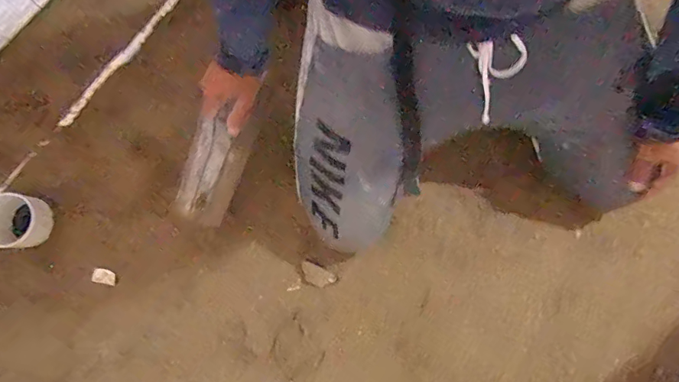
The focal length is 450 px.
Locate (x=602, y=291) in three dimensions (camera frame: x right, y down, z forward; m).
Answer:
(0.449, 0.171, 0.771)

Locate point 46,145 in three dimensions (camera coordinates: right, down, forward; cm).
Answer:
(-53.9, -8.4, 83.1)

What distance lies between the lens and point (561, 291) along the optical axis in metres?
0.770

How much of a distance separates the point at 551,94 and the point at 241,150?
19.29 inches

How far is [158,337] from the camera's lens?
2.502 feet

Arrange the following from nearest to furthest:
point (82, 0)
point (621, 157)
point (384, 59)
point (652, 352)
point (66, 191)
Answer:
point (384, 59), point (621, 157), point (652, 352), point (66, 191), point (82, 0)

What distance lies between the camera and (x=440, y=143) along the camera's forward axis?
24.89 inches

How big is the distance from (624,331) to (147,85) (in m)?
0.971

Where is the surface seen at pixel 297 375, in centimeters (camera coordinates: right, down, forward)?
(-6.9, 30.5, 74.6)

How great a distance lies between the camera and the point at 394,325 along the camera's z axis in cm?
75.2

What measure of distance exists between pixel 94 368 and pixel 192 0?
2.307ft

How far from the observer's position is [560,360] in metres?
0.739

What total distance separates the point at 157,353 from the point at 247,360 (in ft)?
0.494

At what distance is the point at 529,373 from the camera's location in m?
0.736

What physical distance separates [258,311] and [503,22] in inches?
22.72

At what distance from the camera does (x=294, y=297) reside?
0.780 meters

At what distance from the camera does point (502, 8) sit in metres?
0.540

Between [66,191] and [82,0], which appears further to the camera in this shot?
[82,0]

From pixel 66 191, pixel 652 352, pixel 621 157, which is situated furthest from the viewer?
pixel 66 191

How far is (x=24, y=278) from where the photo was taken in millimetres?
789

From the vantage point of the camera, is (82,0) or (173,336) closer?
(173,336)

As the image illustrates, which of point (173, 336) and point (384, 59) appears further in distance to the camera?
point (173, 336)

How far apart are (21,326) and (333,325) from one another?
53.6cm
